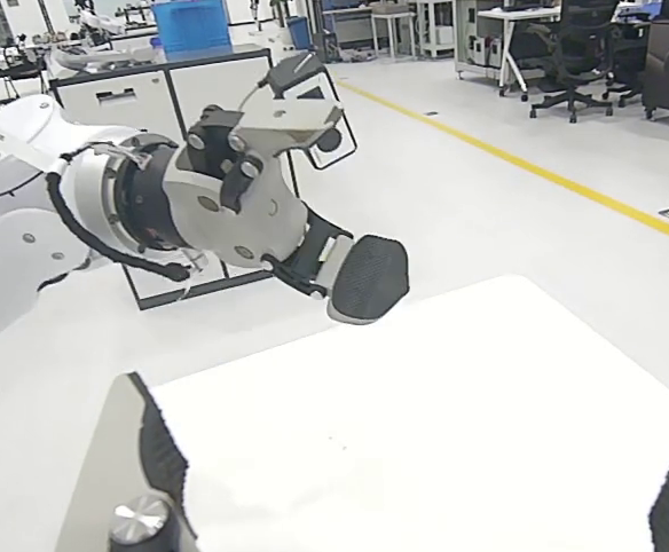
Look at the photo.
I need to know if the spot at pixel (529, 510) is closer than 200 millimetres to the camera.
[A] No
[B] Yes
A
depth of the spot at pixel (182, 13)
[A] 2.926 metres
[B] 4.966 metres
A
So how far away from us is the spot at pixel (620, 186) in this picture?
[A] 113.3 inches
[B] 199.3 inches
A
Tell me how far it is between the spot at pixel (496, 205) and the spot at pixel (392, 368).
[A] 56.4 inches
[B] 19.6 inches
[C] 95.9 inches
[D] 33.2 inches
C
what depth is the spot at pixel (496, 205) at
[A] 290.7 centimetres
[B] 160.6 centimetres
A
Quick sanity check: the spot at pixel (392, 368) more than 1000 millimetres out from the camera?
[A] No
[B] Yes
A
